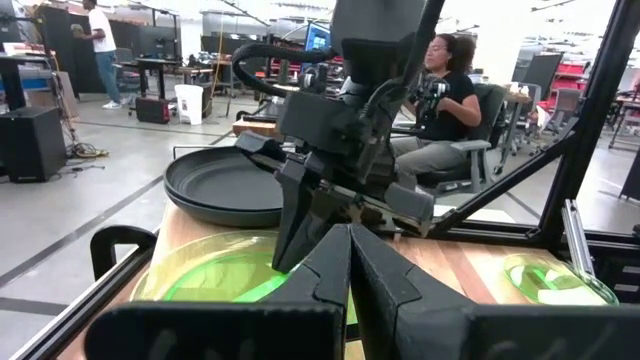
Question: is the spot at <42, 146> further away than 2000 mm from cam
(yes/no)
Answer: yes

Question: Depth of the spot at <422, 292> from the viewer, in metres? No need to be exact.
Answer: 0.06 m

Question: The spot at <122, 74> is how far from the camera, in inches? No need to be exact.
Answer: 196 in

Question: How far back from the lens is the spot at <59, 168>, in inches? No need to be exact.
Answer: 118 in

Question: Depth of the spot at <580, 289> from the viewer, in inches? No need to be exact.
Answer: 21 in

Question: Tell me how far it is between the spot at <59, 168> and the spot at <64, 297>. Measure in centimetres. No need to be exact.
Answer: 203 cm

